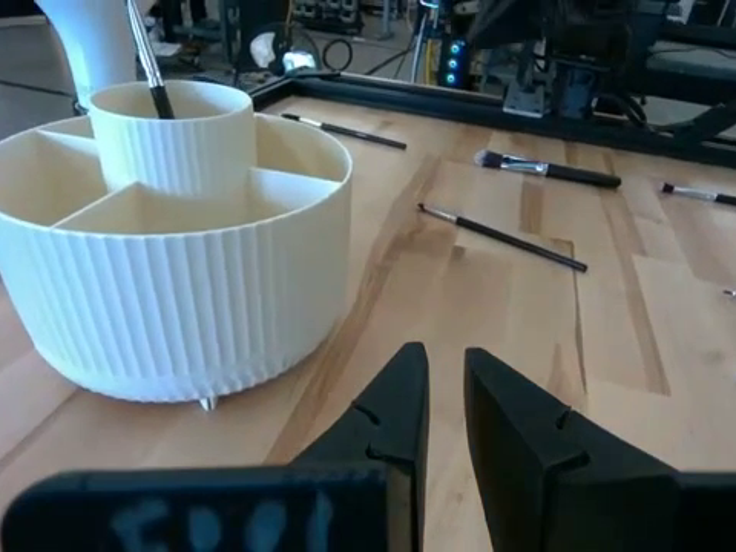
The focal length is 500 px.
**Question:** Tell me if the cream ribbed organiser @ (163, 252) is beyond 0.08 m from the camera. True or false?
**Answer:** True.

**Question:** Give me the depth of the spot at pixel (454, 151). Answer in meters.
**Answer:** 0.527

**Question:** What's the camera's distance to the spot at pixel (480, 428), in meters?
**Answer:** 0.088

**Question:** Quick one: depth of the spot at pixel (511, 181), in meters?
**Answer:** 0.467

